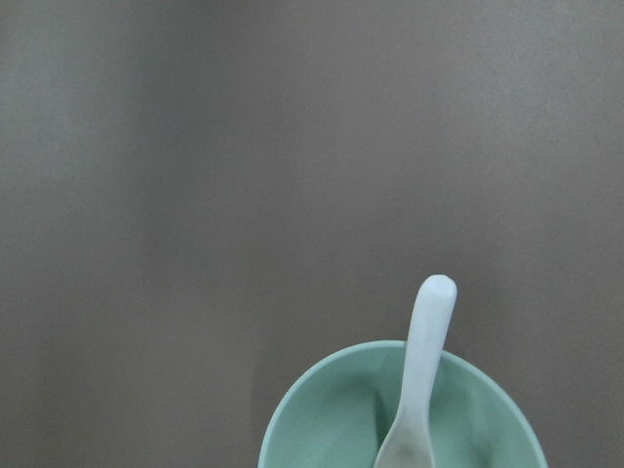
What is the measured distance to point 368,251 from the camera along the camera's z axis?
0.289 metres

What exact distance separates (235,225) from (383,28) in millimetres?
175

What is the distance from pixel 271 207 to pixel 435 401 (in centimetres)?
15.9

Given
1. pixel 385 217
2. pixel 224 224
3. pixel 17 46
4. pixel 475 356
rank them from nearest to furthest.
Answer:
1. pixel 475 356
2. pixel 385 217
3. pixel 224 224
4. pixel 17 46

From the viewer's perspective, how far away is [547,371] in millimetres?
253

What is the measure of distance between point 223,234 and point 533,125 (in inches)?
8.44

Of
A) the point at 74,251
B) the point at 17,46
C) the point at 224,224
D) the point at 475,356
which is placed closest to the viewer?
the point at 475,356

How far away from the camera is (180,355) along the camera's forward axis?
30.2 cm

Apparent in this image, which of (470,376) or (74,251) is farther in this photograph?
(74,251)

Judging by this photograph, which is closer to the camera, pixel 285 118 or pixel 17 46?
pixel 285 118

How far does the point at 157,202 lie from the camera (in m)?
0.330

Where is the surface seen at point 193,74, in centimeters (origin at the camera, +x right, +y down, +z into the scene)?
(-9.2, -12.2, 34.7)

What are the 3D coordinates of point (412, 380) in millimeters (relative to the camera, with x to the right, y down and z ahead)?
(48, 72, 217)

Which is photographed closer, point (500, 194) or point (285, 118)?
point (500, 194)

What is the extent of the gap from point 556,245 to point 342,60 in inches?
7.36

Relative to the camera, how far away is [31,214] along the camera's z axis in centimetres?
35.2

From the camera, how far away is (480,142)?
0.946 feet

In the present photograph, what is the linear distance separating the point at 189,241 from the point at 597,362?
0.860 feet

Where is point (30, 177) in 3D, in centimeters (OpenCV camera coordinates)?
(-22.6, -4.4, 36.0)

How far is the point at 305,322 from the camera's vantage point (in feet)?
0.945

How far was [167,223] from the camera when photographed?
0.325 meters

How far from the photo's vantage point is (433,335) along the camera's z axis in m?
0.209

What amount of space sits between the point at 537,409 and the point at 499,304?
0.196 feet
